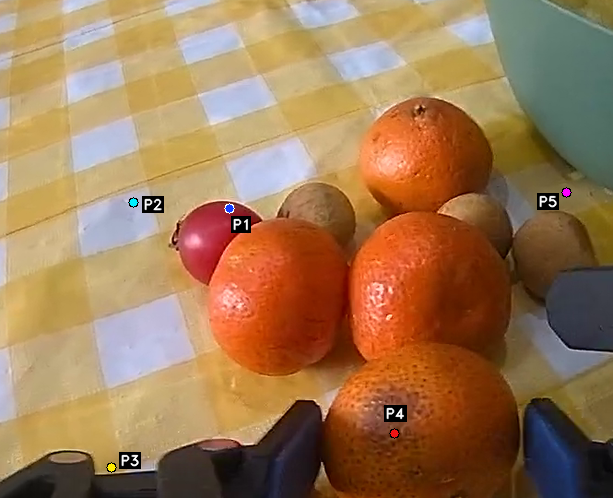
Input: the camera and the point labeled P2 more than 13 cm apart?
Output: yes
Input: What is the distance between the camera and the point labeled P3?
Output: approx. 18.7 cm
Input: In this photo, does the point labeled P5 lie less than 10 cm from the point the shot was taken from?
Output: no
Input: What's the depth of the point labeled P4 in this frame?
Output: approx. 13.1 cm
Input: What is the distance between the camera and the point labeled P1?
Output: approx. 22.0 cm
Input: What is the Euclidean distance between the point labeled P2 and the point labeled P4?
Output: approx. 16.6 cm
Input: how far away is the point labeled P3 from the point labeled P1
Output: approx. 8.8 cm
